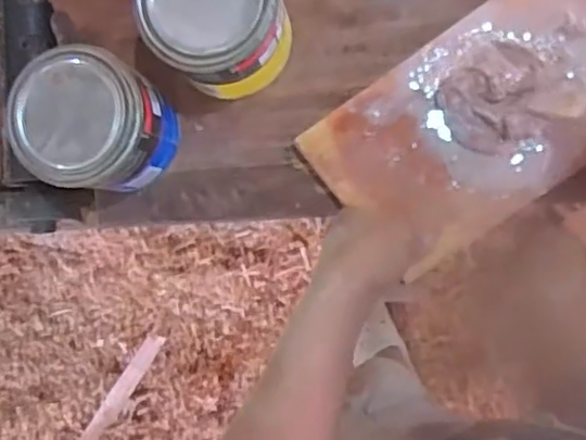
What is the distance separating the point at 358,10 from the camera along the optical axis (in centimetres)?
60.3

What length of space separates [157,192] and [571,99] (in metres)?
0.34

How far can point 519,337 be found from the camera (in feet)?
4.01

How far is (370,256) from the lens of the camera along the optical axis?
511mm

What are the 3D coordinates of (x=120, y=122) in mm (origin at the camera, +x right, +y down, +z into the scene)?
(-126, -71, 495)

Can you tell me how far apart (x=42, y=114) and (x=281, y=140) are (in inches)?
8.15

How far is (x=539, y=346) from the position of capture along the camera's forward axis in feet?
3.95

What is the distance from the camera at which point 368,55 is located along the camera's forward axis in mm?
606

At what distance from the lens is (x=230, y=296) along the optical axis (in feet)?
4.01

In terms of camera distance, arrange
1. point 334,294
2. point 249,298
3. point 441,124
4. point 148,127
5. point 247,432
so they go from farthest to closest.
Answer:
point 249,298
point 441,124
point 148,127
point 334,294
point 247,432

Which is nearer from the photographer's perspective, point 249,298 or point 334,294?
point 334,294

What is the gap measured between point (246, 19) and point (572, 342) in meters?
0.90

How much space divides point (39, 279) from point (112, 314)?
16.5cm

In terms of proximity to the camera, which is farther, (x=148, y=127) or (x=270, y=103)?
(x=270, y=103)

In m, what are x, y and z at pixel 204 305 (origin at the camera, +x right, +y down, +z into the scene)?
(-0.161, 0.151, 1.239)

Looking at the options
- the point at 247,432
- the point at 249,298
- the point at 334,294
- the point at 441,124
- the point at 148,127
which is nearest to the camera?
the point at 247,432

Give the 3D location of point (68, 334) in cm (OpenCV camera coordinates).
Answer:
(-42.4, 21.3, 128.9)

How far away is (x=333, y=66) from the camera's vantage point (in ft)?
2.00

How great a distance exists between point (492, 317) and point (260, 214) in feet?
2.43

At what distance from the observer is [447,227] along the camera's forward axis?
581 millimetres

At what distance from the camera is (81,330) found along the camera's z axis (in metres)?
1.28

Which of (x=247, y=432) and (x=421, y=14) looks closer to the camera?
(x=247, y=432)

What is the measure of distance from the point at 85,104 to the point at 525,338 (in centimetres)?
93.9
